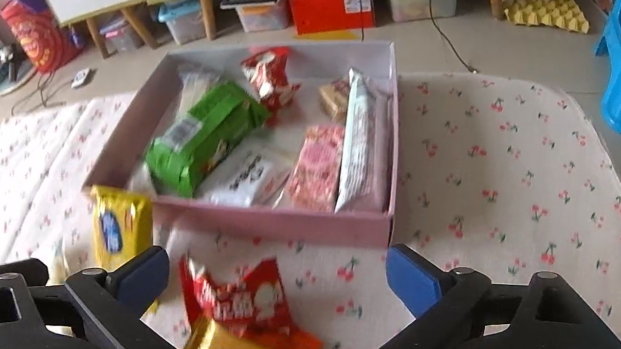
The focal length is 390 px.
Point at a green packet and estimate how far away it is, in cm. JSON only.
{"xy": [201, 138], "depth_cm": 30.7}
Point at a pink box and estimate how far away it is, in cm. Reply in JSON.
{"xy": [316, 63], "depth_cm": 38.3}
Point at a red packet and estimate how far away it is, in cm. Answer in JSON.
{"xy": [265, 68], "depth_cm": 36.4}
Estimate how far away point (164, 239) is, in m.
0.304
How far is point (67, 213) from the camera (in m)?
0.347
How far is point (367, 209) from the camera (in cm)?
24.7
